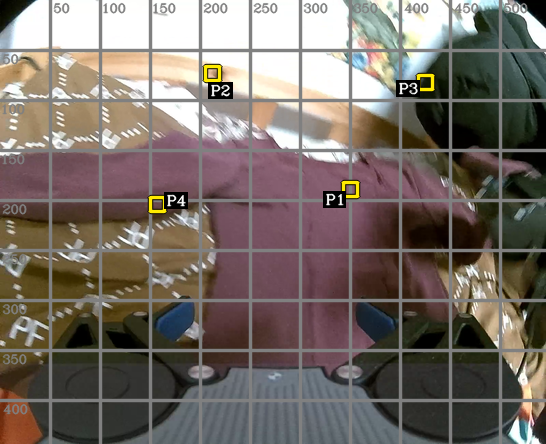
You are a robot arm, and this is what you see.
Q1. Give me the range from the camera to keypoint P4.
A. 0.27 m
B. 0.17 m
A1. A. 0.27 m

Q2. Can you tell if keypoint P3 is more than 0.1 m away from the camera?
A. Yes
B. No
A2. A. Yes

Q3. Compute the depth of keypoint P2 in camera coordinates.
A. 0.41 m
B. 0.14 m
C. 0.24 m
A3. A. 0.41 m

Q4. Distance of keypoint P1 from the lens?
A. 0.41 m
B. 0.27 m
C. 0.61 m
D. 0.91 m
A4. A. 0.41 m

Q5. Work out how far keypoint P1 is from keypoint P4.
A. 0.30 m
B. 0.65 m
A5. A. 0.30 m

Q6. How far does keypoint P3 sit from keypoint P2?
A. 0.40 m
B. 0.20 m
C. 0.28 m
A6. A. 0.40 m

